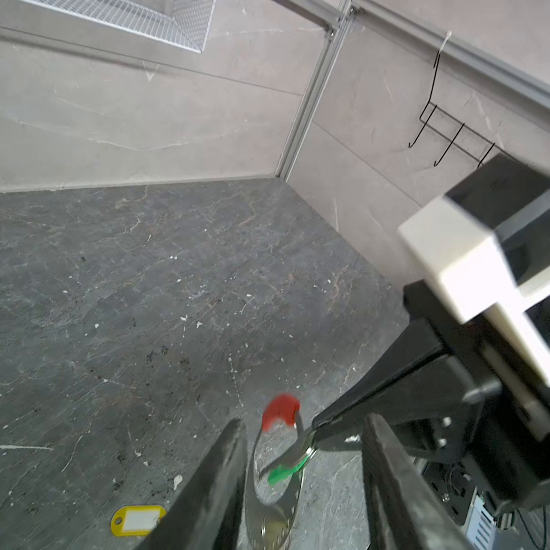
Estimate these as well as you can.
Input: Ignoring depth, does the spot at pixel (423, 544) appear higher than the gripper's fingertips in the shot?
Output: no
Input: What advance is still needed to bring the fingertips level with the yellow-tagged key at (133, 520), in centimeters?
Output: 10.2
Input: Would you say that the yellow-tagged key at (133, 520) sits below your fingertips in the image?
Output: yes
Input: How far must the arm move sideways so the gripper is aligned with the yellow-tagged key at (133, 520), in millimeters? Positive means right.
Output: -165
